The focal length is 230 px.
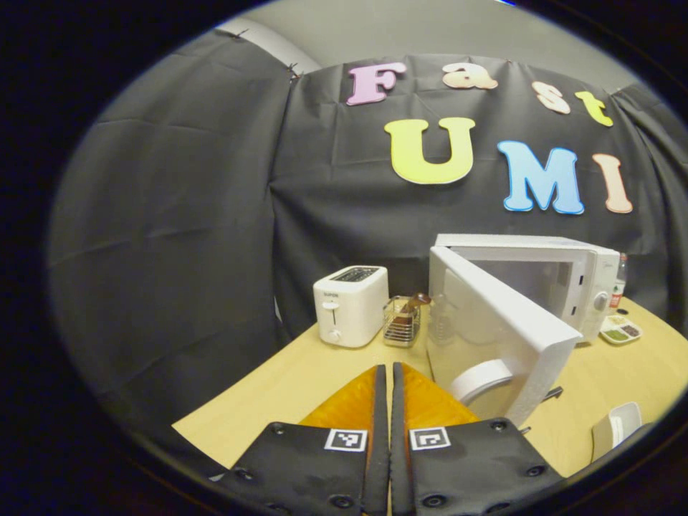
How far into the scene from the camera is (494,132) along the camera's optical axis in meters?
0.605

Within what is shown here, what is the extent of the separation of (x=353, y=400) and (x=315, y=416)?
0.076ft

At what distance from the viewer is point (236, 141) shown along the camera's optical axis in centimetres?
73.6

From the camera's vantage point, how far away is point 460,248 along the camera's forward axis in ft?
1.261

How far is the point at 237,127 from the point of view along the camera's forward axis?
72.2cm

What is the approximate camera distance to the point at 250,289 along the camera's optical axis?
833 millimetres

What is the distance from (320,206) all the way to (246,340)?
659 millimetres

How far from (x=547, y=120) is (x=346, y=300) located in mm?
1107

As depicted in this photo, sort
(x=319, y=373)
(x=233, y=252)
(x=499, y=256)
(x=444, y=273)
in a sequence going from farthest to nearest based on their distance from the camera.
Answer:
(x=233, y=252)
(x=319, y=373)
(x=499, y=256)
(x=444, y=273)

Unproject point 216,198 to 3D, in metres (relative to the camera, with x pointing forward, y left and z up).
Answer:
(0.698, 0.464, 0.233)

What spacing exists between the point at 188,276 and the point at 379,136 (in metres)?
0.886

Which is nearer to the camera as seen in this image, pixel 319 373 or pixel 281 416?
pixel 281 416

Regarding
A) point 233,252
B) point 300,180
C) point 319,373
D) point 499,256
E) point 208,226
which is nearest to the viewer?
point 499,256

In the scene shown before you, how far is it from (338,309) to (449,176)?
62.4 cm

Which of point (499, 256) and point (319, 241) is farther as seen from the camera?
point (319, 241)

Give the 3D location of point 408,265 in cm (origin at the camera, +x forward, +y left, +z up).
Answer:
(79.3, -22.8, -3.1)

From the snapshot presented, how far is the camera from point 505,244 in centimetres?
36.0

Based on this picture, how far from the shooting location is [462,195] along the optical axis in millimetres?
694

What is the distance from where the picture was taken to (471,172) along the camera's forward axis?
66.7cm

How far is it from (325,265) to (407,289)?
34.1 cm

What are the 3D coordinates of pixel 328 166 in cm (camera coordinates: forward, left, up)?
(85.5, 7.5, 41.4)

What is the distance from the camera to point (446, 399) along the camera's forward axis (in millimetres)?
86

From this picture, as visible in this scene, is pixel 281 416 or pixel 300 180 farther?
pixel 300 180
